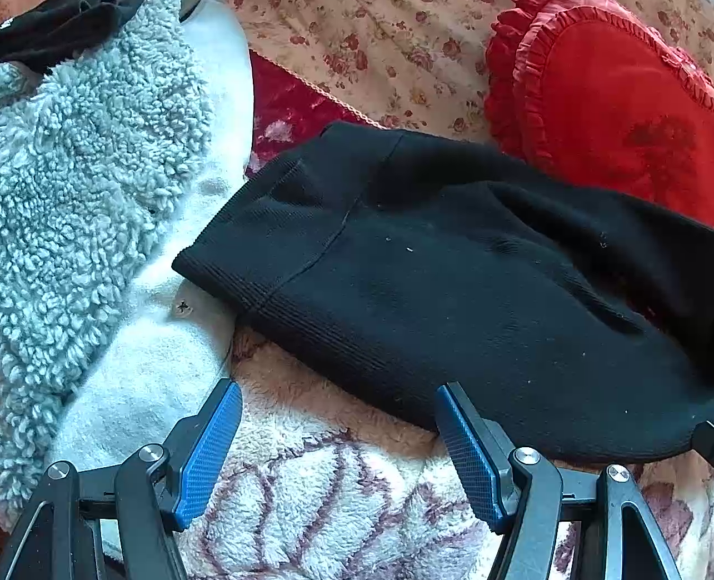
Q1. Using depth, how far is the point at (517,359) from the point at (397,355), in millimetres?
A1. 67 mm.

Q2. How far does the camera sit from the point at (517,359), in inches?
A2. 6.3 in.

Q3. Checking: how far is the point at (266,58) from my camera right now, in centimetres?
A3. 31.0 cm.

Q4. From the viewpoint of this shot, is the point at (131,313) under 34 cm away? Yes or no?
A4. Yes.

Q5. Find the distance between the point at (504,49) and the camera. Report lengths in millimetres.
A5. 292 mm.

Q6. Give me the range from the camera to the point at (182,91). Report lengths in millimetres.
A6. 194 mm.

